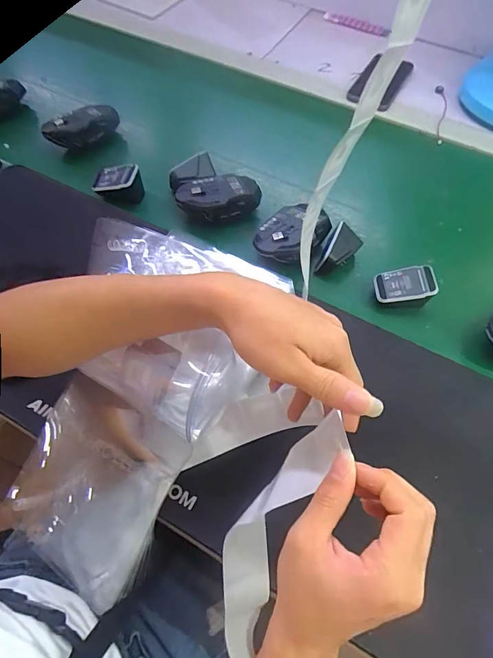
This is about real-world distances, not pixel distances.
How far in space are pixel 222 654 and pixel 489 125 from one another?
87.1cm

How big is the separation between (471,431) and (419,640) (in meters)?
0.20

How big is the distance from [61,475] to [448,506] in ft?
1.38

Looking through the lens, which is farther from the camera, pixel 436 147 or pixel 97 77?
pixel 97 77

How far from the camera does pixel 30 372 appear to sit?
0.34 metres

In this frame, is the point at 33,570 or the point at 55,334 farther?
the point at 33,570

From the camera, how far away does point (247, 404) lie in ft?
1.30

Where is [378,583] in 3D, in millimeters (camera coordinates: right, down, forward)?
(73, 141, 218)

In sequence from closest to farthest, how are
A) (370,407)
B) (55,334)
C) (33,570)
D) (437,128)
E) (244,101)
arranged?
(370,407), (55,334), (33,570), (437,128), (244,101)

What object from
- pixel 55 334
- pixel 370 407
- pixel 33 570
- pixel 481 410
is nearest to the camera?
pixel 370 407

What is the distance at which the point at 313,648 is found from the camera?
24.0 centimetres

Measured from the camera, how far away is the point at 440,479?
0.40 meters

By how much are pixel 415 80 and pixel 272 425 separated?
2.312 ft

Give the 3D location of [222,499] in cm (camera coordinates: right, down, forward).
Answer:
(-2.4, 17.3, 39.9)

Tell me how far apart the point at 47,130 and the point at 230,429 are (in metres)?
0.59

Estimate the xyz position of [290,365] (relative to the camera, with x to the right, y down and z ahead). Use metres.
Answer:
(0.029, 0.024, 0.255)

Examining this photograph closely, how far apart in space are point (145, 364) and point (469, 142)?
2.097ft

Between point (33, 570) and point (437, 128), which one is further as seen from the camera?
point (437, 128)

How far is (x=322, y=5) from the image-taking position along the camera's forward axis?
871 mm

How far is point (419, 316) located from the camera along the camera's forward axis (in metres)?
0.50

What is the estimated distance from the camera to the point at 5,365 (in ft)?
1.11

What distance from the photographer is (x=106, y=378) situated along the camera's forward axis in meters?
0.37

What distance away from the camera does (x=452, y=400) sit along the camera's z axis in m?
0.42
